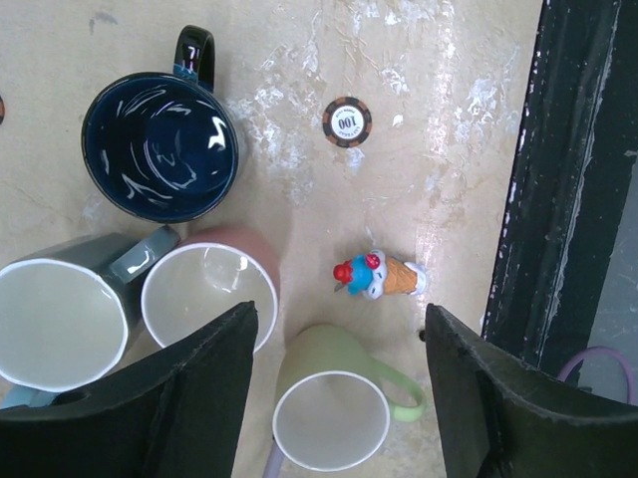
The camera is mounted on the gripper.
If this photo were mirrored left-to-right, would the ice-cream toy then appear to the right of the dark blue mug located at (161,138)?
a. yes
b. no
b.
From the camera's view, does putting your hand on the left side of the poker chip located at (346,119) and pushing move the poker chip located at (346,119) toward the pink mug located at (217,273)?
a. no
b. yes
a.
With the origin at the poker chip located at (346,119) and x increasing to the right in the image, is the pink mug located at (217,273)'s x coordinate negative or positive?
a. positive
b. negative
b.
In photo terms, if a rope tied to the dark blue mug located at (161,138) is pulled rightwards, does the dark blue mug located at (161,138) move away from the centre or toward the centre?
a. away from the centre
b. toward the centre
b.
